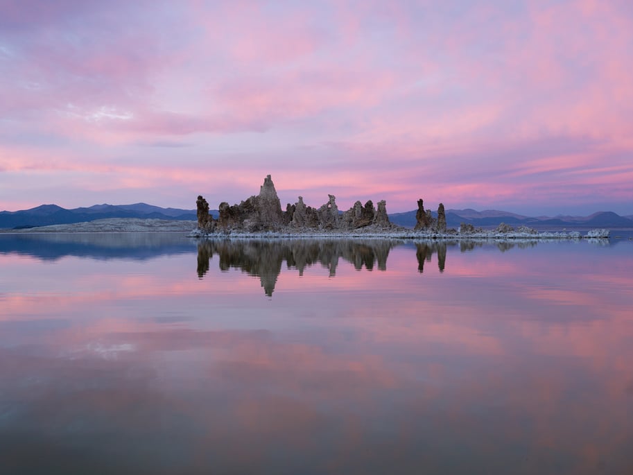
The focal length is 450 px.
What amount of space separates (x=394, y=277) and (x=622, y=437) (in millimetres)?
15603

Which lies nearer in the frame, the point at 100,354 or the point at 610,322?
the point at 100,354

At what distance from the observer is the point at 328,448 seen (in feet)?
15.2

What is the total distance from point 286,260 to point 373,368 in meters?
23.8

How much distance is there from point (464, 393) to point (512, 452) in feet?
4.89

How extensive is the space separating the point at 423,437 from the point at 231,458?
2.02m

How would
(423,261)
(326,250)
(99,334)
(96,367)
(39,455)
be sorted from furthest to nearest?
(326,250)
(423,261)
(99,334)
(96,367)
(39,455)

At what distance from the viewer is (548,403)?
5743mm

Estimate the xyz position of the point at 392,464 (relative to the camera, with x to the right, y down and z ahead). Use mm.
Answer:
(724, 2180, 4339)

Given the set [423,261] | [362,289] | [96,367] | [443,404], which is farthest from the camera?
[423,261]

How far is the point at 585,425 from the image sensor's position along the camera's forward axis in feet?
16.8

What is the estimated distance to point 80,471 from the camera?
4263mm

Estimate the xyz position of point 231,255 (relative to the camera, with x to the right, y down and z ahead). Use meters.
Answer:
(-7.05, 1.51, 37.46)

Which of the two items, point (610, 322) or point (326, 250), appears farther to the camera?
point (326, 250)

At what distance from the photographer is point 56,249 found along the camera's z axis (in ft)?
150

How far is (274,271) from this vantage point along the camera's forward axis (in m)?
23.1

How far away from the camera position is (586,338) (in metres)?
9.01

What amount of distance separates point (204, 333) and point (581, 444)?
7.02 metres

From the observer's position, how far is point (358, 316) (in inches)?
444

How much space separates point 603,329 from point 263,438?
8.47m

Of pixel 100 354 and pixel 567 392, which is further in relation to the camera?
pixel 100 354

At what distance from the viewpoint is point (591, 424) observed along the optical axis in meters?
5.15

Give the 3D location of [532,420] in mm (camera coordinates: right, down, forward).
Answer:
(2494, 2120, 5243)
